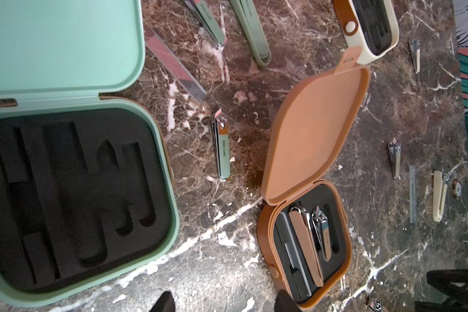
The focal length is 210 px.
If the image were rotated by four quarter turns, would the mint green case near (29, 44) sit on the left or right?
=> Left
Taking max over x of the image's centre point and the brown case near (312, 128), which would be picked, the centre or the object?
=> The object
To slide the mint green case near (29, 44) away from the centre of the photo, which side of it should I push, right or left?
=> Right
